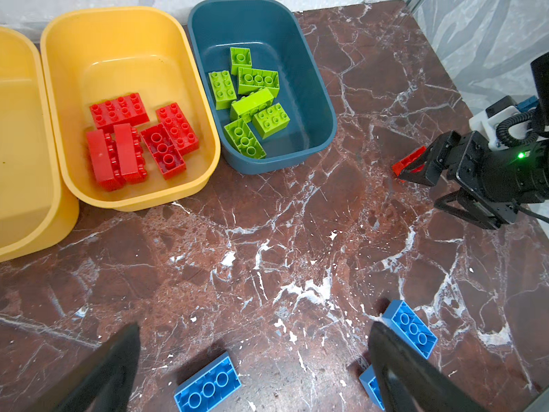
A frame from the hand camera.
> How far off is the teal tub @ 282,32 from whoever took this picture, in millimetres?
373 mm
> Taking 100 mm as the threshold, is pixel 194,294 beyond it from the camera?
Yes
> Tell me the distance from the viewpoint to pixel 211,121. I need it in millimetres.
271 mm
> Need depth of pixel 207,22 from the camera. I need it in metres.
0.333 m
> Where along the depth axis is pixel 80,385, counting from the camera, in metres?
0.060 m
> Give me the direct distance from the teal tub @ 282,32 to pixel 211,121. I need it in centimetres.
21.3 cm
